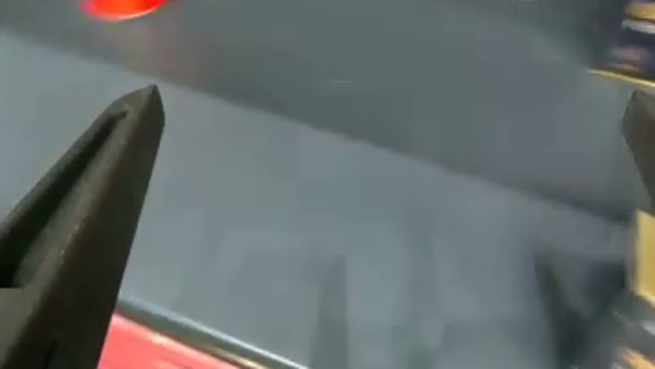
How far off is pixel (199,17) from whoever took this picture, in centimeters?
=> 44cm, roughly.
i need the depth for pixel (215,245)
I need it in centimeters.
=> About 34cm from the camera.
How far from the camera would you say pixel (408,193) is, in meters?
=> Somewhere near 0.35m.
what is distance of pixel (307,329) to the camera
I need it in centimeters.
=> It's about 31cm away.
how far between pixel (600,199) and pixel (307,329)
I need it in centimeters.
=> Close to 19cm.
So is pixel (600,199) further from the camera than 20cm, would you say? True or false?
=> true
